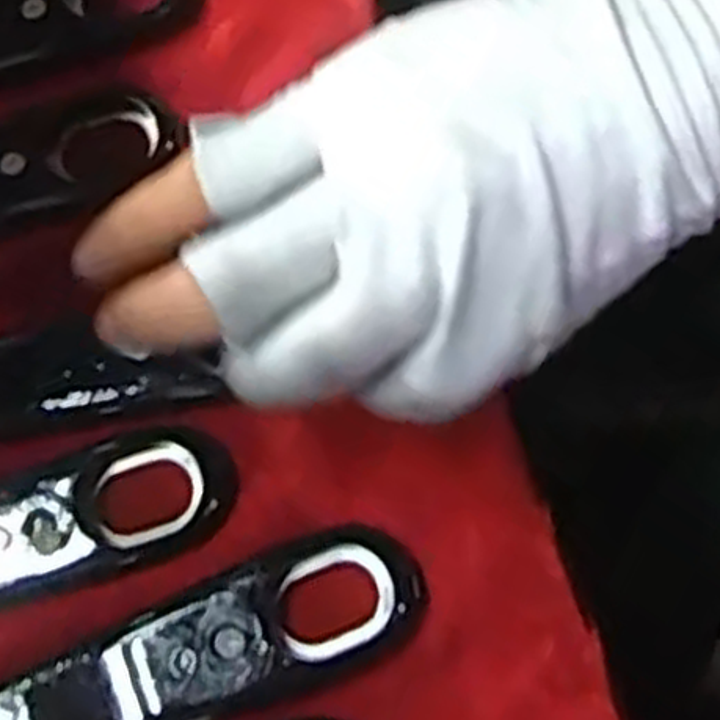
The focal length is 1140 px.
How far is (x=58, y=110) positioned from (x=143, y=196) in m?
0.074

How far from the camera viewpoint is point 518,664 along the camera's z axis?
27.6cm

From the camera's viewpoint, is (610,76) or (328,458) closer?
(610,76)

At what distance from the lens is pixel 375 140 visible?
222 mm

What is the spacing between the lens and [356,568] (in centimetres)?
27.7

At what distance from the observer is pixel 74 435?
285mm

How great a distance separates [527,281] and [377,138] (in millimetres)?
41

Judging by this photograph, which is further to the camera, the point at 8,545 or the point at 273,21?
the point at 273,21

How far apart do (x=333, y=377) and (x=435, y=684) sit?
0.293 feet

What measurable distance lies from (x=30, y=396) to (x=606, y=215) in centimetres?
14.8

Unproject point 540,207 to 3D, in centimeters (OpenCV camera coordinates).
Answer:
(3.5, -3.0, 22.2)

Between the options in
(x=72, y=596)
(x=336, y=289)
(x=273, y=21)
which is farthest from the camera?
(x=273, y=21)

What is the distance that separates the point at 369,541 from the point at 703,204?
10.8 centimetres

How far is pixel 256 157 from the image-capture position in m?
0.233

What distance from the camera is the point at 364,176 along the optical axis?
221 mm

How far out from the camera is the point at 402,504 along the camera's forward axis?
281mm

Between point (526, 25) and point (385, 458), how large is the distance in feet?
0.359

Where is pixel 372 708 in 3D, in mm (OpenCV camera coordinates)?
(3, 79, 271)

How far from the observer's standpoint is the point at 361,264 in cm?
21.8

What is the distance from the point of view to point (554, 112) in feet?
0.743

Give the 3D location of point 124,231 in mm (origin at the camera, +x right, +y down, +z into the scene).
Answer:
(-53, -29, 253)

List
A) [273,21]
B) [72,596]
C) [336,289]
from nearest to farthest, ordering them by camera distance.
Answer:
[336,289] → [72,596] → [273,21]

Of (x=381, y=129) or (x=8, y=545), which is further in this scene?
(x=8, y=545)
